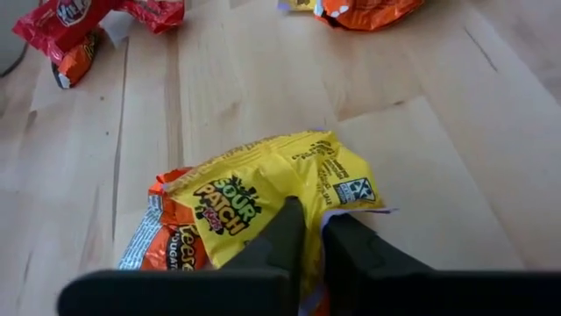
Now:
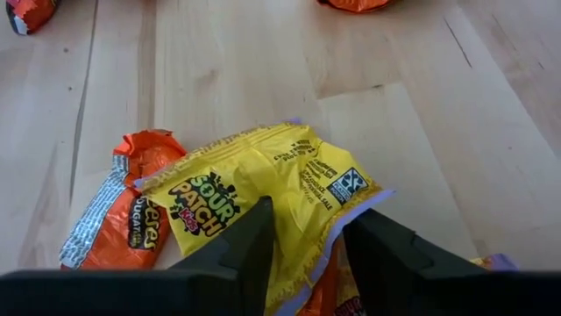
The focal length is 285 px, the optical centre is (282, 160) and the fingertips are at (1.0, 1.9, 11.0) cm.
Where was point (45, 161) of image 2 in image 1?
[89, 203]
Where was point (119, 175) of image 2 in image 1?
[155, 214]
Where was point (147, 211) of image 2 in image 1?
[183, 248]
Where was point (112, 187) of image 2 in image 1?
[149, 226]
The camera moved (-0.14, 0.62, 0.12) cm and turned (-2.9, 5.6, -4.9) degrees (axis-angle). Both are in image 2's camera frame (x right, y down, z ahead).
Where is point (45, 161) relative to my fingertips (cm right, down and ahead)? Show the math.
Same point in image 1: (89, 203)
Lens distortion: small
With the camera's turn undone = (89, 203) rotated by (2.9, -5.6, 4.9) degrees = (44, 172)
Shift in y = 172 - 161 = 11 px
Pixels from centre = 172 - 160 = 12 px
Depth = (focal length × move down - pixels from centre × move ahead) / shift = (285 × 0.62 - 12 × 0.12) / 11 = (176.7 - 1.44) / 11 = 175.26 / 11 = 15.9 cm
Right of the camera ≈ -13.5 cm
Down from the camera ≈ 0.0 cm
From the fingertips = (right, down, depth) - fingertips = (-13.5, 0.0, 15.9) - (1.0, 1.9, 11.0) = (-14.5, -1.9, 4.9) cm
Between the fingers? no
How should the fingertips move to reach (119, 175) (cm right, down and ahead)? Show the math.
Same point in image 1: (155, 214)
Lens distortion: small
With the camera's turn undone = (155, 214) rotated by (2.9, -5.6, 4.9) degrees = (117, 189)
Shift in y = 189 - 175 = 14 px
Pixels from centre = 189 - 160 = 29 px
Depth = (focal length × move down - pixels from centre × move ahead) / shift = (285 × 0.62 - 29 × 0.12) / 14 = (176.7 - 3.48) / 14 = 173.22 / 14 = 12.4 cm
Right of the camera = (x - centre x) × depth / focal length = (119 - 282) × 12.4 / 285 = -7.1 cm
Down from the camera = (y - centre y) × depth / focal length = (175 - 160) × 12.4 / 285 = 0.7 cm
From the fingertips = (right, down, depth) - fingertips = (-7.1, 0.7, 12.4) - (1.0, 1.9, 11.0) = (-8.1, -1.2, 1.4) cm
Between the fingers? no
